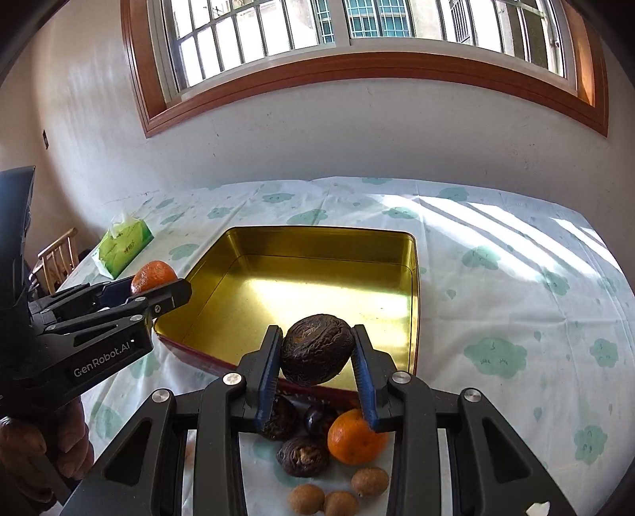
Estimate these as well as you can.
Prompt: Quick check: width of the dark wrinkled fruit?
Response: 3.1 cm

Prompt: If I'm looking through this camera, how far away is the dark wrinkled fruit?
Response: 9.9 cm

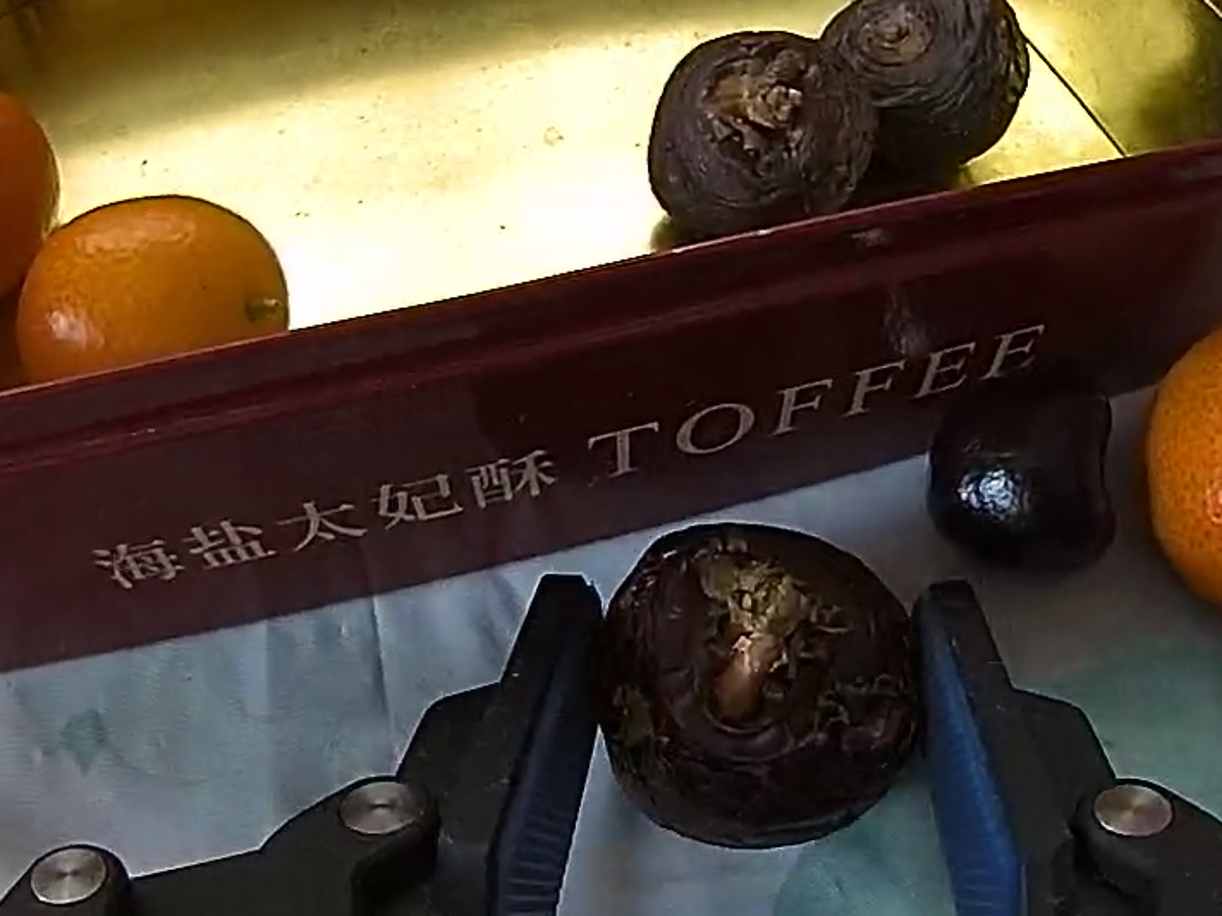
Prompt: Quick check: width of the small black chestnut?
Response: 2.3 cm

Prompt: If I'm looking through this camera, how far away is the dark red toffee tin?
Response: 11.5 cm

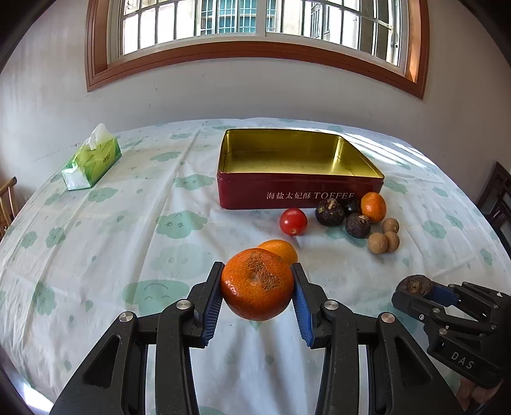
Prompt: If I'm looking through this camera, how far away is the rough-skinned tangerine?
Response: 9.2 cm

